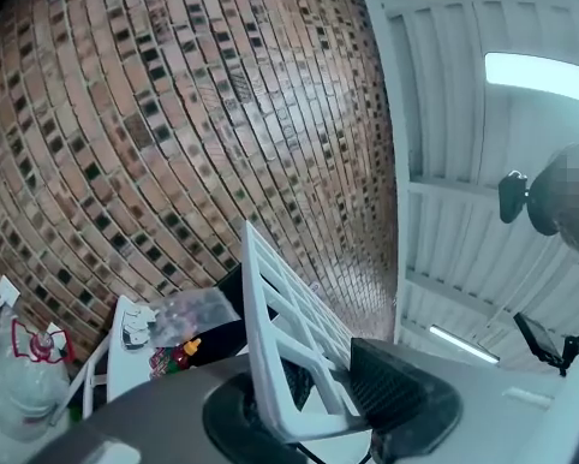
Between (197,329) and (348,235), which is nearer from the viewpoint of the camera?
(197,329)

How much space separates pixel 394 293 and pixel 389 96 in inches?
89.73

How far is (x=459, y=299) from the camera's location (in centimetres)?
162.5

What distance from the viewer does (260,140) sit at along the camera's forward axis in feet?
2.198

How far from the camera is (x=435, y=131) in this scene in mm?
1175

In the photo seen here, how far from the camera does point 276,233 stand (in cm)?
82.7

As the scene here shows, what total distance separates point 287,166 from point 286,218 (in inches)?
8.82

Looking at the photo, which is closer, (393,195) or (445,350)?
(393,195)

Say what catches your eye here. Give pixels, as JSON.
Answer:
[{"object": "brick wall", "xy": [157, 111]}]

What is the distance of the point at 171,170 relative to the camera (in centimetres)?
53.9

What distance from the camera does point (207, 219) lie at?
64.4 cm

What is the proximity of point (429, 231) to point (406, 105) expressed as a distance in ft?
4.606

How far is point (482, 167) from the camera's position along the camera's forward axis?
964 millimetres

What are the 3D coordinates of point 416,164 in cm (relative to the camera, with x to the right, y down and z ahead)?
(121.5, -72.0, 149.6)

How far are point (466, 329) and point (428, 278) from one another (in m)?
1.318

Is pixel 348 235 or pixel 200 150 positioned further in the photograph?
pixel 348 235

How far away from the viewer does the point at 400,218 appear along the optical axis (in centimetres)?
154.1

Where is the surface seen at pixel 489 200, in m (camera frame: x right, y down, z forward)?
(1.516, -0.318, 0.898)
